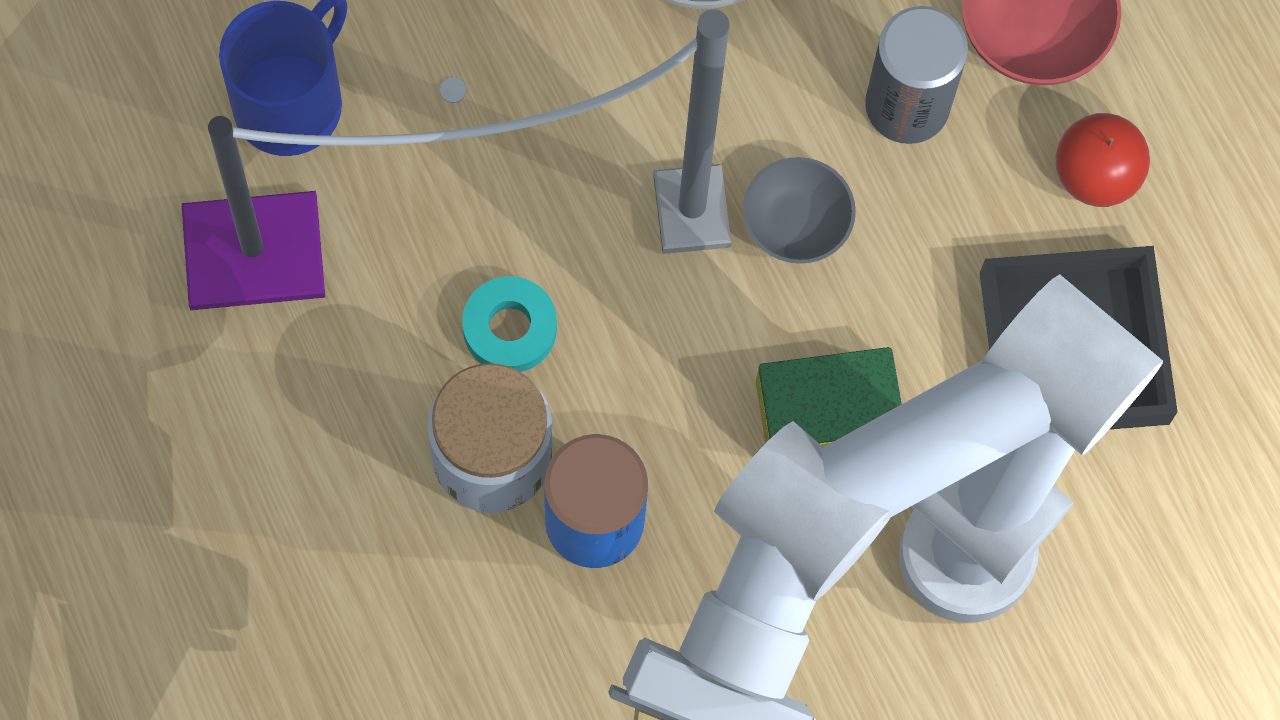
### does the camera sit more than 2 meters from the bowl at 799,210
Yes

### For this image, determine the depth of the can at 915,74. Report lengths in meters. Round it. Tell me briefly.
The depth is 2.4 meters.

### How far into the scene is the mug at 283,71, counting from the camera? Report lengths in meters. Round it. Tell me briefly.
It's 2.5 meters away.

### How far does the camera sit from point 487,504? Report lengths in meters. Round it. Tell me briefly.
2.4 meters, roughly.

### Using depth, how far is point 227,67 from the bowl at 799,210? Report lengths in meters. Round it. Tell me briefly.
Approximately 0.4 meters.

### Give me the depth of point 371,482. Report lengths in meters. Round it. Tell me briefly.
I'd estimate 2.4 meters.

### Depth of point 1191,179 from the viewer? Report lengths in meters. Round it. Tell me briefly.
2.5 meters, roughly.

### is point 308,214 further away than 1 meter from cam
Yes

